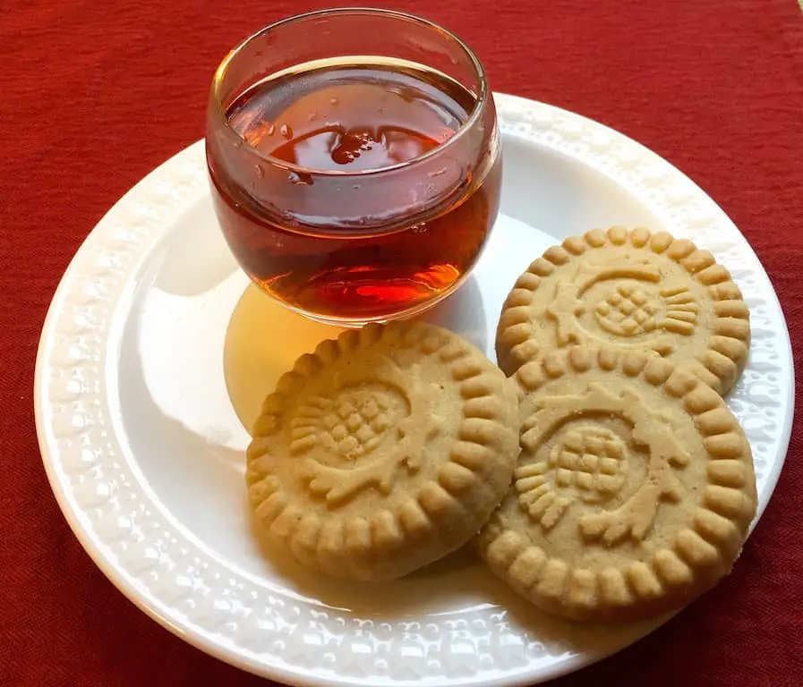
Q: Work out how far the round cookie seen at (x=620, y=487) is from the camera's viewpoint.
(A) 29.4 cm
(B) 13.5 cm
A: (A)
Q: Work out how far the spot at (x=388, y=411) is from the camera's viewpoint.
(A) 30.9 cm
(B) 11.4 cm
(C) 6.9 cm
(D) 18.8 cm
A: (A)
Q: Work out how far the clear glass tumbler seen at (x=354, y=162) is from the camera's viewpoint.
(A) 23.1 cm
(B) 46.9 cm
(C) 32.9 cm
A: (C)
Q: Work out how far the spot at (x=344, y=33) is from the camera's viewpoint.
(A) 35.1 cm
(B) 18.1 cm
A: (A)
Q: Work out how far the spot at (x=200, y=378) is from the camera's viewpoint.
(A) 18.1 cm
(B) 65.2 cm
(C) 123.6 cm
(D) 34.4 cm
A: (D)
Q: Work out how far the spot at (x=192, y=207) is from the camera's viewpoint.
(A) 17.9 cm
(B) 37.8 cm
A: (B)
